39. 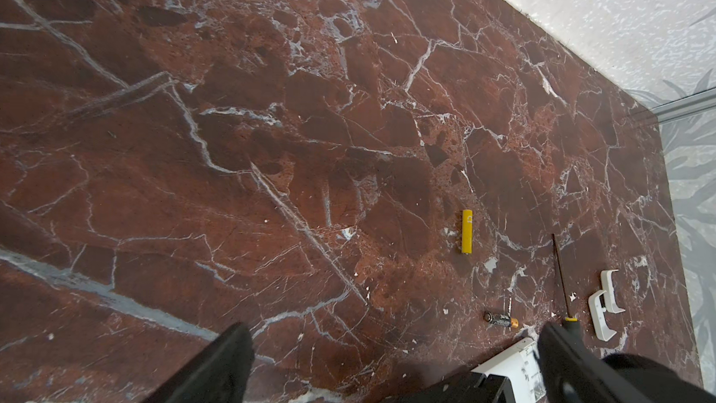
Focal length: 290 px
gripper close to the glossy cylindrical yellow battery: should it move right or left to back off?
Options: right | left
left
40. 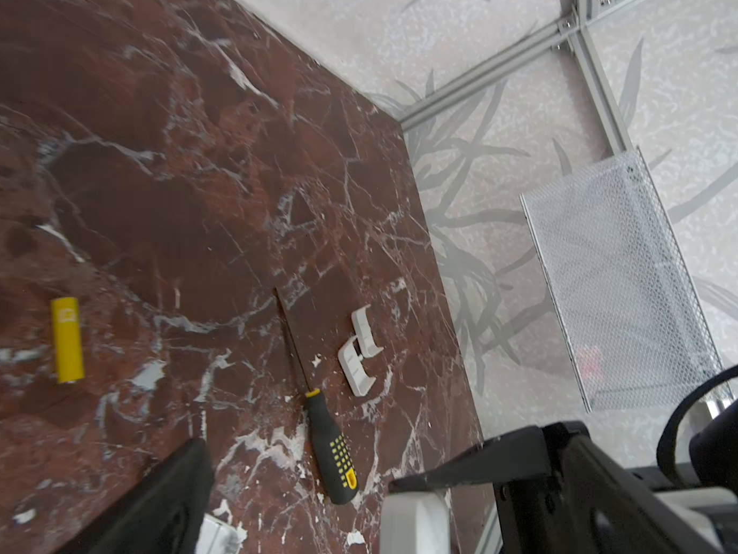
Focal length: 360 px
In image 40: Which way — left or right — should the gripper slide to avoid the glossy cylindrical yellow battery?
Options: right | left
right
